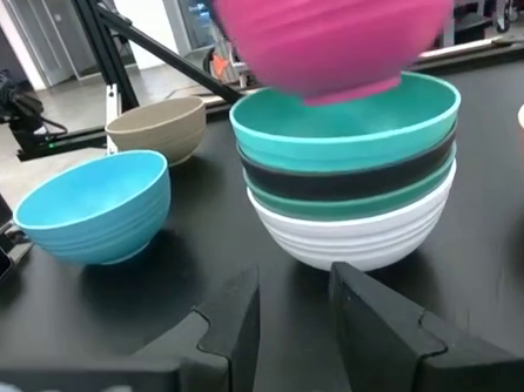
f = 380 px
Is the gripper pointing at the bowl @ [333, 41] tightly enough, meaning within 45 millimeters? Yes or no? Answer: no
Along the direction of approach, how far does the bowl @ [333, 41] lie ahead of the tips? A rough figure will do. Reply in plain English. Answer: 111 millimeters forward.
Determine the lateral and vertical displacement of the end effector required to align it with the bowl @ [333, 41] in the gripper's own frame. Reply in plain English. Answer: The gripper should go 26 millimeters right and 70 millimeters up.
